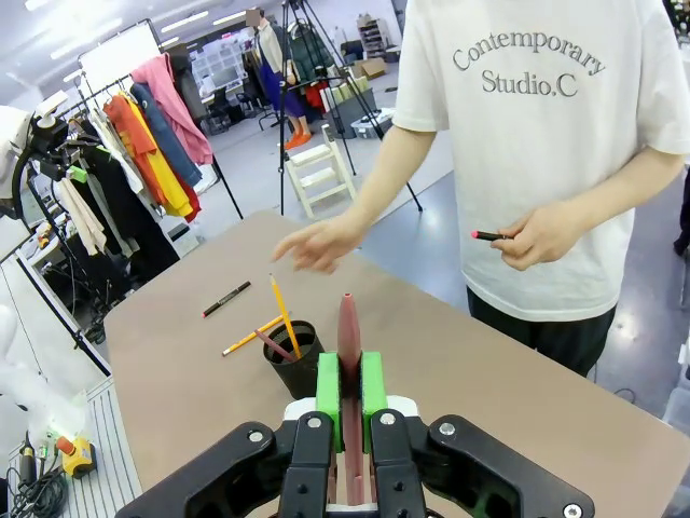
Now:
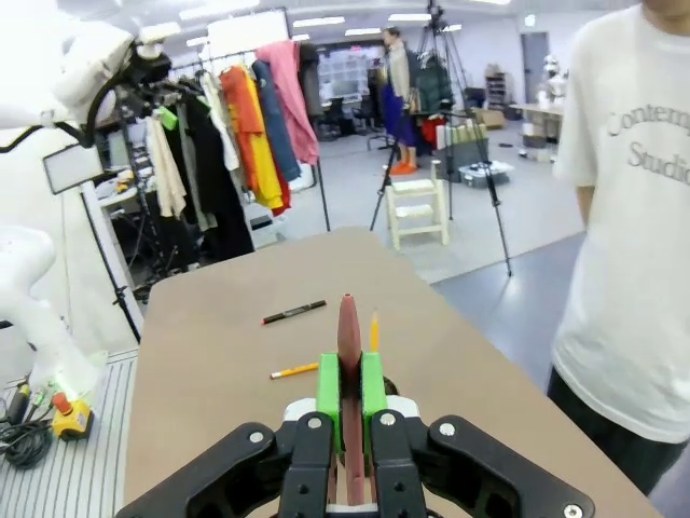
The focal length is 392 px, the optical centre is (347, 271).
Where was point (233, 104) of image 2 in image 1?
[123, 131]
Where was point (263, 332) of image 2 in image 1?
[206, 324]
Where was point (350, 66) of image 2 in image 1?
[225, 54]
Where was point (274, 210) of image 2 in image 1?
[187, 217]
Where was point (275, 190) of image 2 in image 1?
[182, 198]
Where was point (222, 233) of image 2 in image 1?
[146, 253]
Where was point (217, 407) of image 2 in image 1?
[189, 394]
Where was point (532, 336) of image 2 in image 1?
[455, 259]
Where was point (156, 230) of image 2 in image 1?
[86, 271]
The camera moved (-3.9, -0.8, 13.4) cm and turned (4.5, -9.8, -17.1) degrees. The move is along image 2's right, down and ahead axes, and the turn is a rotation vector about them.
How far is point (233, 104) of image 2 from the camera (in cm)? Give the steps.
In image 1: (123, 131)
Lens distortion: too large to triangulate
Depth by eye ≈ 180.6 cm
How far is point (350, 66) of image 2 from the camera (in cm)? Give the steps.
In image 1: (225, 54)
Lens distortion: too large to triangulate
Depth by eye ≈ 563.4 cm
